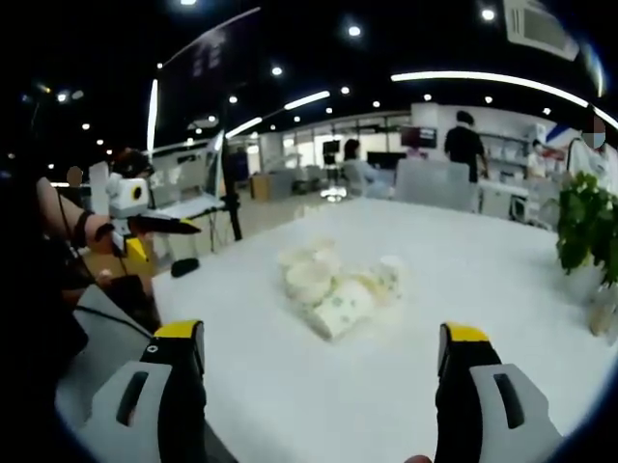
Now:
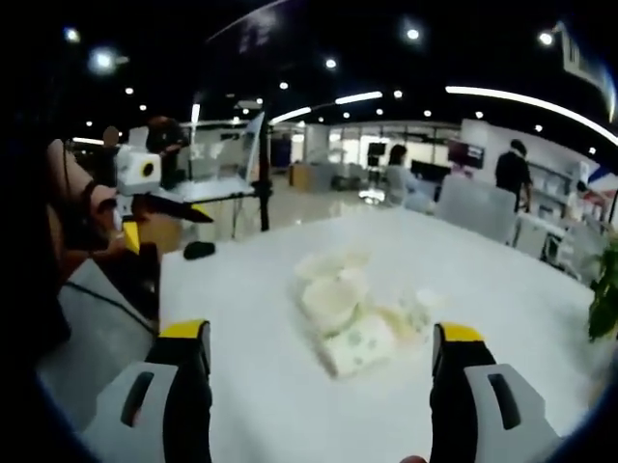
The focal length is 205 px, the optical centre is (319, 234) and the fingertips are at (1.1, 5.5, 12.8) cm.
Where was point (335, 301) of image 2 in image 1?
[314, 276]
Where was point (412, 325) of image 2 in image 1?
[384, 285]
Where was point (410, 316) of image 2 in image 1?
[381, 278]
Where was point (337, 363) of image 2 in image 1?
[326, 323]
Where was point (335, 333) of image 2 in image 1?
[319, 303]
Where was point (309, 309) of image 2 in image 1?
[293, 286]
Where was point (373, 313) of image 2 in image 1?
[348, 279]
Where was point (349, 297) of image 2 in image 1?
[325, 272]
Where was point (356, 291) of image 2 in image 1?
[331, 267]
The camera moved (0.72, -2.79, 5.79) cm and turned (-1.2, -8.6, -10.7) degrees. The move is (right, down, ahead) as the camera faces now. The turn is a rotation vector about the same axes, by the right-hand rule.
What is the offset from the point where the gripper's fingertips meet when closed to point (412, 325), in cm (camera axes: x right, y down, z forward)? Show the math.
Match in image 1: (384, 285)
Lens distortion: too large to triangulate
Depth by eye: about 25.3 cm
Right of the camera: about 13.5 cm
Down from the camera: about 13.1 cm
From the fingertips = (right, down, depth) - fingertips = (13.5, 13.1, 25.3) - (1.1, 5.5, 12.8) = (12.4, 7.6, 12.5) cm
Between the fingers? no
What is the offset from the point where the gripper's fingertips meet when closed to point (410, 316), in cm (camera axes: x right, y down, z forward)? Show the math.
Match in image 1: (381, 278)
Lens distortion: too large to triangulate
Depth by eye: about 25.9 cm
Right of the camera: about 13.2 cm
Down from the camera: about 11.9 cm
From the fingertips = (right, down, depth) - fingertips = (13.2, 11.9, 25.9) - (1.1, 5.5, 12.8) = (12.1, 6.4, 13.1) cm
Between the fingers? no
